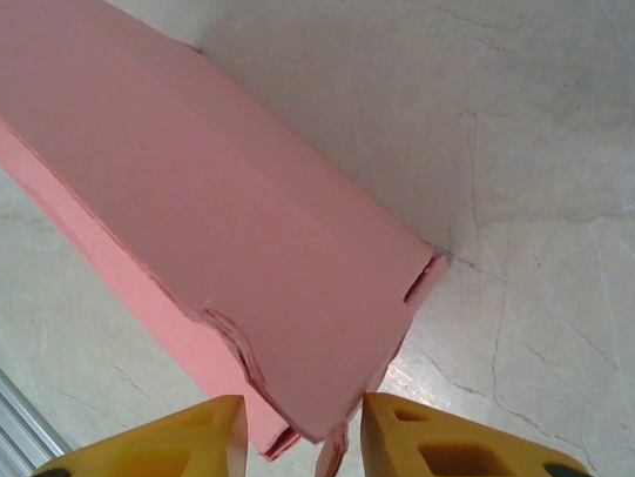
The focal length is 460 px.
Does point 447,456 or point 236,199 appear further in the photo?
point 236,199

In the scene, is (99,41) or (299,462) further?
(299,462)

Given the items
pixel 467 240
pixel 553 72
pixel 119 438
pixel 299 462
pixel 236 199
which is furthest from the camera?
pixel 299 462

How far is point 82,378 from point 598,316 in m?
0.30

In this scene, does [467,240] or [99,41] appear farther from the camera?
[467,240]

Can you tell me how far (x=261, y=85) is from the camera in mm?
209

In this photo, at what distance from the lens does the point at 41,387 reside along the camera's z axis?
31.9 cm

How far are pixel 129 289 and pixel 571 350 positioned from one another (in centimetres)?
16.1

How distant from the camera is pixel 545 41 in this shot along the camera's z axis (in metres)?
0.16

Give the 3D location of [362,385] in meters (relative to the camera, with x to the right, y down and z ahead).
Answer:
(0.008, 0.026, 0.081)

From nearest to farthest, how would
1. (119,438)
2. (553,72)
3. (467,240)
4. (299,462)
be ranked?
1. (119,438)
2. (553,72)
3. (467,240)
4. (299,462)

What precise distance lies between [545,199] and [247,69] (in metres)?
0.14

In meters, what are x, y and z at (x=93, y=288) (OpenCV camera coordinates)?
(-0.139, 0.031, 0.278)

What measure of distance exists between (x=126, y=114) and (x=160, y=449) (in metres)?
0.07

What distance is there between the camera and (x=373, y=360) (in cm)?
8.5

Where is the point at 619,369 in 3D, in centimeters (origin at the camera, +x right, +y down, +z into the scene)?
(11.1, 4.8, 17.3)

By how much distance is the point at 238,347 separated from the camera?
0.07 metres

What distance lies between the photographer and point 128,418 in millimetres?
286

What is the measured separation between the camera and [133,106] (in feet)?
0.33

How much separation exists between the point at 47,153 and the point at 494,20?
156 mm

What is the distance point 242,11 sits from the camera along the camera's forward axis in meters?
0.21

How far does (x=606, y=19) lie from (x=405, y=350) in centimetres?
14.2

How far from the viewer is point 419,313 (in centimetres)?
19.9
